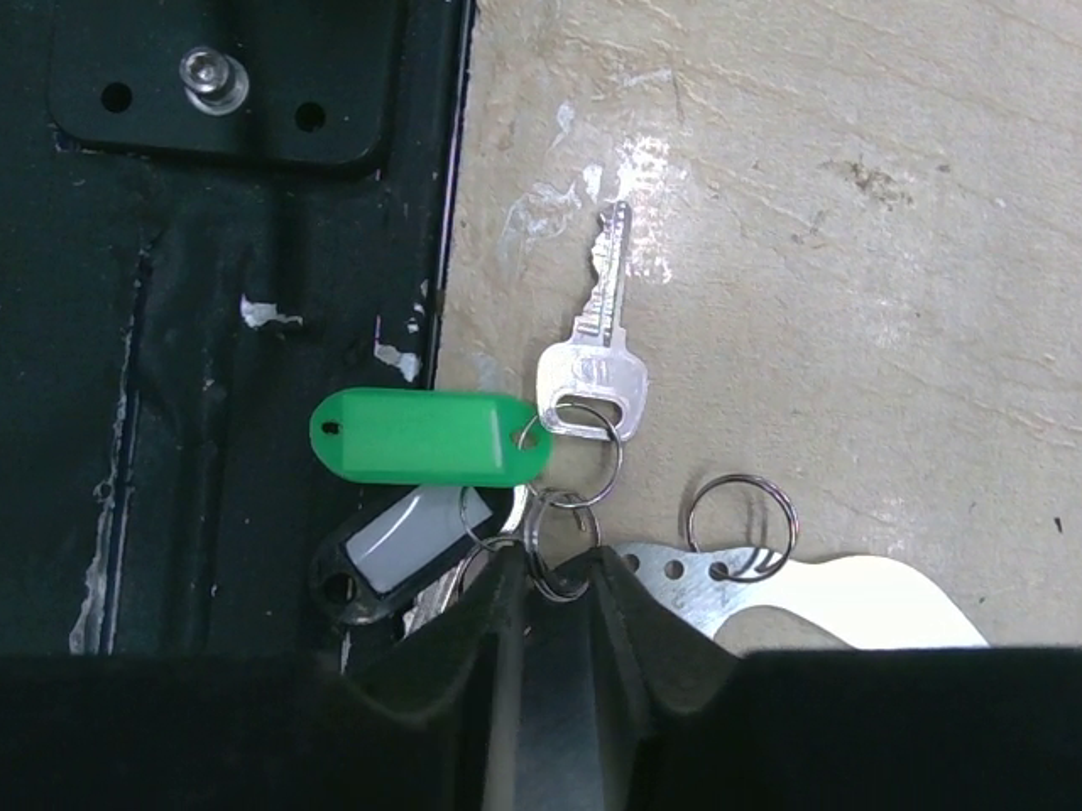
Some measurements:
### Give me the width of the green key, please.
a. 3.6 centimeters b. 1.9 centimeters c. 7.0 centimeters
b. 1.9 centimeters

